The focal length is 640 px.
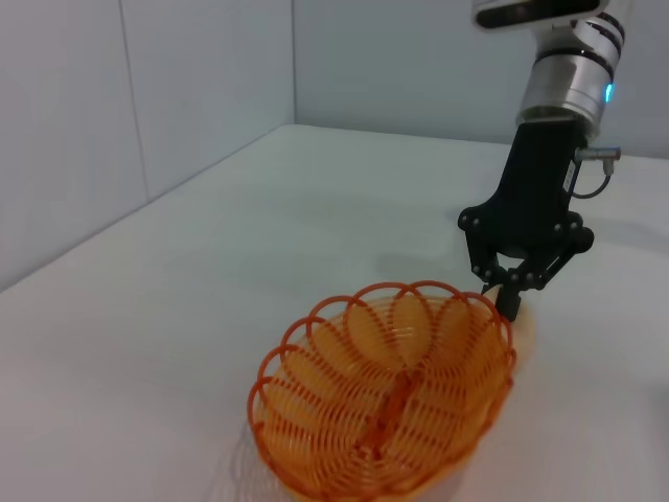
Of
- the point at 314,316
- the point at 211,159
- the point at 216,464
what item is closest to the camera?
the point at 216,464

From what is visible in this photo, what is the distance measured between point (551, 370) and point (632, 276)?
0.175 meters

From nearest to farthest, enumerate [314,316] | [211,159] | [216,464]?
[216,464] < [314,316] < [211,159]

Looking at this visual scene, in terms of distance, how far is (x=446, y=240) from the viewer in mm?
624

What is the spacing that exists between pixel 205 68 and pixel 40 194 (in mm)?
274

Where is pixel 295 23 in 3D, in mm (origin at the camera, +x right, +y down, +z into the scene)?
(-47, -335, 930)

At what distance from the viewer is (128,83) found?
2.074ft

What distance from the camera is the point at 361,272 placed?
56.7 cm

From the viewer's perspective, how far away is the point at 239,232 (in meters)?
0.641

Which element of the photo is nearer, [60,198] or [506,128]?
[60,198]

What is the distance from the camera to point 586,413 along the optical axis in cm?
41.6

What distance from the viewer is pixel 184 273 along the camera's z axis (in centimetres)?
56.7

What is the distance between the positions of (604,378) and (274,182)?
444 mm

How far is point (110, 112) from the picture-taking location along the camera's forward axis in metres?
0.617

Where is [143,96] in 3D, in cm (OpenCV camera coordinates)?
(-18.8, -16.1, 65.7)

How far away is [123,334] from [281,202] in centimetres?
27.3

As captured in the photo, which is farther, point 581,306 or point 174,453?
point 581,306

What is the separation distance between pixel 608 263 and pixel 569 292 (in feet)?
0.250

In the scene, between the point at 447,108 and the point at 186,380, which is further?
the point at 447,108

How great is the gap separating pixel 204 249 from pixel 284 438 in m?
0.266

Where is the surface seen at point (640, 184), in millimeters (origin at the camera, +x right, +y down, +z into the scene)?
(373, -83, 767)

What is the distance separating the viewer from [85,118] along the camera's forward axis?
1.929ft

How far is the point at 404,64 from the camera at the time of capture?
90.8 cm
